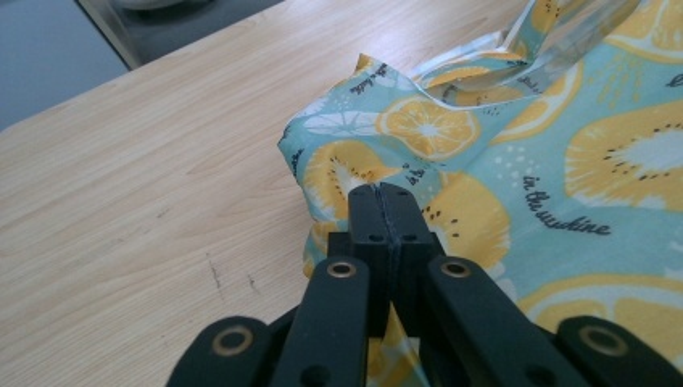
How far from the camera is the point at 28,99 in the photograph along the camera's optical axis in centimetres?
109.4

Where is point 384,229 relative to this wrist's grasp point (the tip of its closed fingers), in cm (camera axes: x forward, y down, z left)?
(-2.8, 0.1, -0.1)

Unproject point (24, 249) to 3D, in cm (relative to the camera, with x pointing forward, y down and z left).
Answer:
(27.3, 4.4, 25.0)

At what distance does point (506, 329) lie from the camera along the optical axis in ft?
0.181

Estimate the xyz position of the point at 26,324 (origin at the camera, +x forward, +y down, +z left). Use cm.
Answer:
(23.9, 9.0, 21.7)

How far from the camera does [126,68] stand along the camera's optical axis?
122.1cm

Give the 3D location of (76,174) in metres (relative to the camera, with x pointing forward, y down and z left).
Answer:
(0.310, -0.017, 0.237)

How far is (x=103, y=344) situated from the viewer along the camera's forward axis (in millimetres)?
224

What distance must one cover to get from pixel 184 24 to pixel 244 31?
1406 mm

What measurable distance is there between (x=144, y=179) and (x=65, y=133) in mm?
124

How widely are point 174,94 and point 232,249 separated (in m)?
0.197

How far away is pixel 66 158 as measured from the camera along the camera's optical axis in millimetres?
322

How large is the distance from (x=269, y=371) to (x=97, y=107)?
0.405m

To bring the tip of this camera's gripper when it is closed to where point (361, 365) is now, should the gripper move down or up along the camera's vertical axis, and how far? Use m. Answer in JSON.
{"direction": "down", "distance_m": 0.017}

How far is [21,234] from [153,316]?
153 mm

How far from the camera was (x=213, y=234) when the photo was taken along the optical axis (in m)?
0.258

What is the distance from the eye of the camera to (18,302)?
24.9 centimetres

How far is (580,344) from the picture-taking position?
0.177 ft

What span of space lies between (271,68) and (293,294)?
0.769ft

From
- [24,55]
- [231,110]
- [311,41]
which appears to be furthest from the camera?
[24,55]

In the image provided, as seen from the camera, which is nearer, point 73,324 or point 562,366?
point 562,366

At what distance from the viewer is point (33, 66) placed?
1.054 m

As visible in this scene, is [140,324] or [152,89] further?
[152,89]

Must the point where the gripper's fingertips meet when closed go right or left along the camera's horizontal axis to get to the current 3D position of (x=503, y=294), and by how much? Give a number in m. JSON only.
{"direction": "right", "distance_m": 0.020}

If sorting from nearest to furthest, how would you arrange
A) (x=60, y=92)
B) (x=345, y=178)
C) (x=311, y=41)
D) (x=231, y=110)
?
(x=345, y=178)
(x=231, y=110)
(x=311, y=41)
(x=60, y=92)

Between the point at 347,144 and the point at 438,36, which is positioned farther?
the point at 438,36

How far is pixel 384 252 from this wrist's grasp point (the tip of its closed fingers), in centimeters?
3.4
